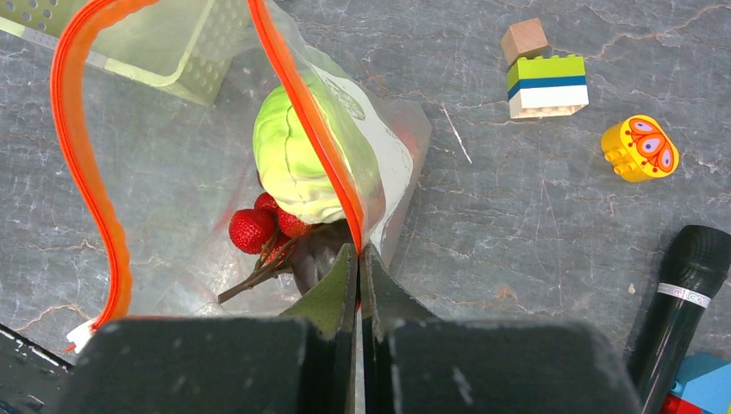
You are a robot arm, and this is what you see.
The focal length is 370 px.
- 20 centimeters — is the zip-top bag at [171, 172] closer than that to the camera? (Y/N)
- N
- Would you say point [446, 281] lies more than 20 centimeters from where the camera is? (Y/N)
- Y
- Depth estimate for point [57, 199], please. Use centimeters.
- Somewhere near 38.8 centimeters.
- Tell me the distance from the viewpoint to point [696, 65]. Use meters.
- Its depth is about 0.385 meters.
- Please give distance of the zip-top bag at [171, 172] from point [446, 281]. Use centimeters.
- It comes to 30.4 centimeters.
